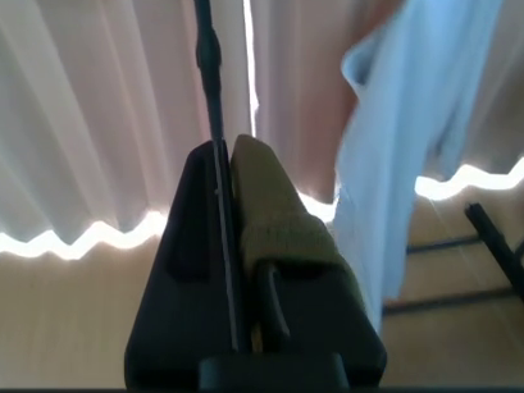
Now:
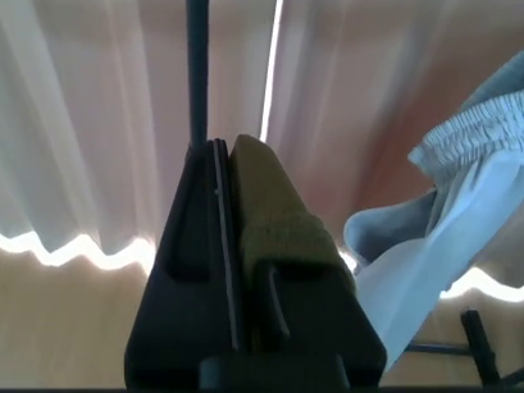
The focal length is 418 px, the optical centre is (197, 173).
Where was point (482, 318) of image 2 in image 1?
[484, 207]
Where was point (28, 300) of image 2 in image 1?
[59, 293]
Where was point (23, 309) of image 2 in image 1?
[56, 302]
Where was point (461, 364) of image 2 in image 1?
[475, 250]
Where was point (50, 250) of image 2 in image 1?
[69, 243]
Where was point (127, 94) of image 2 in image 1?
[119, 56]
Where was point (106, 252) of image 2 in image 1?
[124, 230]
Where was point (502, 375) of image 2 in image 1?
[514, 250]
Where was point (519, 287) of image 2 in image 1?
[508, 172]
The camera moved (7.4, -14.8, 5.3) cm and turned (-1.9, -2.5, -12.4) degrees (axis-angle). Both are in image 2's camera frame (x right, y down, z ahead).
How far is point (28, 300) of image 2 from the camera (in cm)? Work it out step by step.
Same point in image 1: (59, 293)
Lens distortion: small
Corrected for the turn = (59, 293) rotated by (1.9, 2.5, 12.4) degrees = (59, 247)
Disparity in y = 247 - 300 = -53 px
Pixels from centre = 247 - 173 = 74 px
Depth = (focal length * move down - pixels from centre * move ahead) / disparity = (418 * (-14.8) - 74 * 5.3) / (-53) = (-6186.4 - 392.2) / (-53) = -6578.6 / (-53) = 124.1 cm
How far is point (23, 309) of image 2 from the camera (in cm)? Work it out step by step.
Same point in image 1: (56, 302)
Lens distortion: small
Corrected for the turn = (56, 302) rotated by (1.9, 2.5, 12.4) degrees = (55, 255)
Disparity in y = 255 - 309 = -54 px
Pixels from centre = 255 - 173 = 82 px
Depth = (focal length * move down - pixels from centre * move ahead) / disparity = (418 * (-14.8) - 82 * 5.3) / (-54) = (-6186.4 - 434.6) / (-54) = -6621 / (-54) = 122.6 cm
